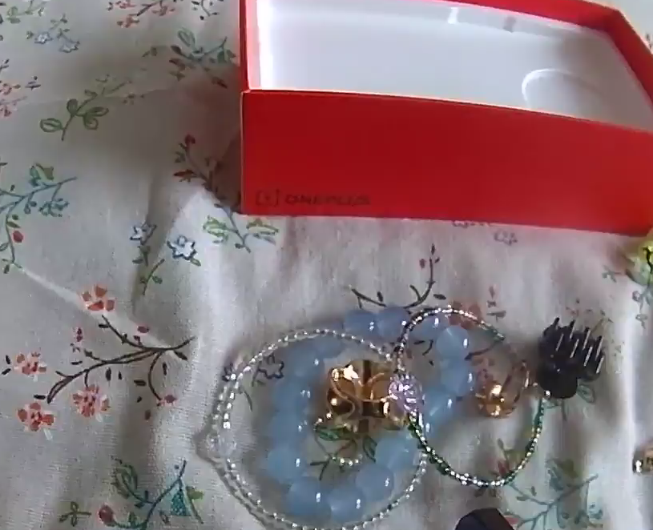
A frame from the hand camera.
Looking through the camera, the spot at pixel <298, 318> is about 0.193 metres away.
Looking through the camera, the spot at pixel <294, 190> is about 0.206 metres away.
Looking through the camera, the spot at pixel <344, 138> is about 0.187 metres away.
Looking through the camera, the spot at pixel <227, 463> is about 0.162 metres away.
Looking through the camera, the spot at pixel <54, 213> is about 0.199 metres away.
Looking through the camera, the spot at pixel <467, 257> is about 0.213 metres away.
